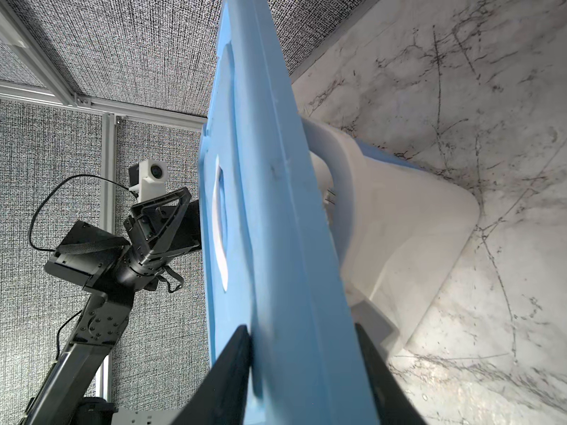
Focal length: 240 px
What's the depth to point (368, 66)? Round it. Around 30 centimeters.
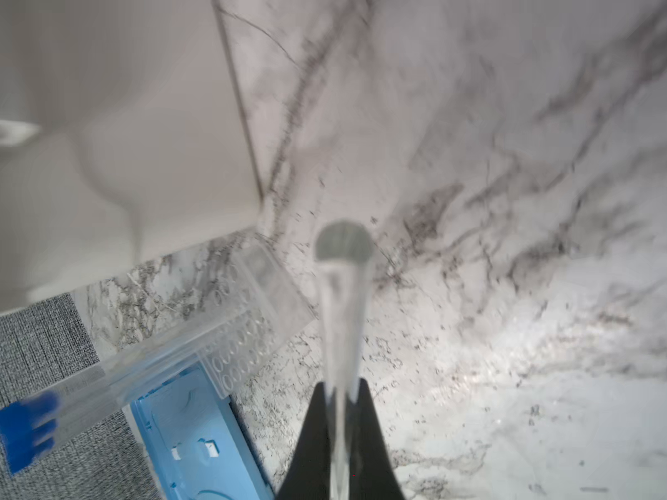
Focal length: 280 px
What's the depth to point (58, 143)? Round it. Around 12 centimeters.
